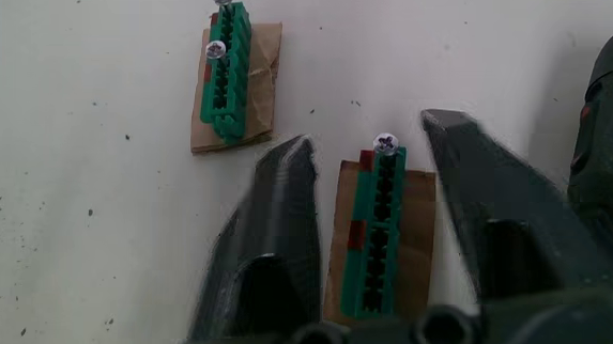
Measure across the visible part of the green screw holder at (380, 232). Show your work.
Real span: about 1.2 cm
Opposite edges: (350, 229), (399, 234)
Span in the image = sqrt((399 - 350)^2 + (234 - 229)^2) = 49 px
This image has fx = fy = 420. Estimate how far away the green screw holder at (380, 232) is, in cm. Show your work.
Distance from the camera = focal length * real span / span in the image = 420 * 1.2 / 49 = 10.3 cm
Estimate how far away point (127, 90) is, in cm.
13.3
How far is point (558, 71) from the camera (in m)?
0.139
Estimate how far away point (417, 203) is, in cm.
11.5
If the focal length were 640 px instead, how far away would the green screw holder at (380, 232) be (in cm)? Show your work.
Distance from the camera = focal length * real span / span in the image = 640 * 1.2 / 49 = 15.7 cm
